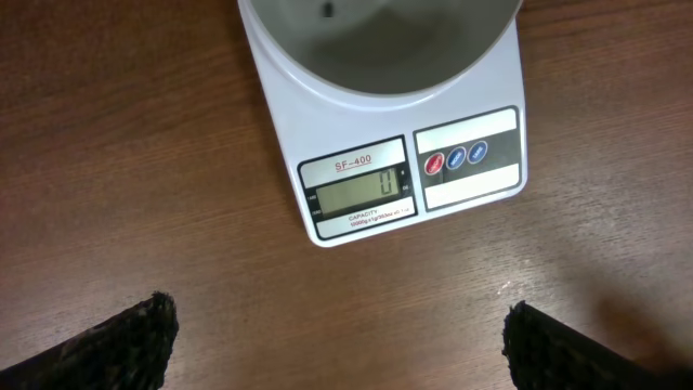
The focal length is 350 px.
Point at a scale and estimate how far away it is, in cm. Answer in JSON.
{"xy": [280, 129], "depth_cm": 20.6}
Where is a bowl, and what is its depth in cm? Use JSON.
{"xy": [378, 54], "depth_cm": 18.2}
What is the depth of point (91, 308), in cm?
24.5
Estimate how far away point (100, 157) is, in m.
0.223
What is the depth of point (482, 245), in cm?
26.3
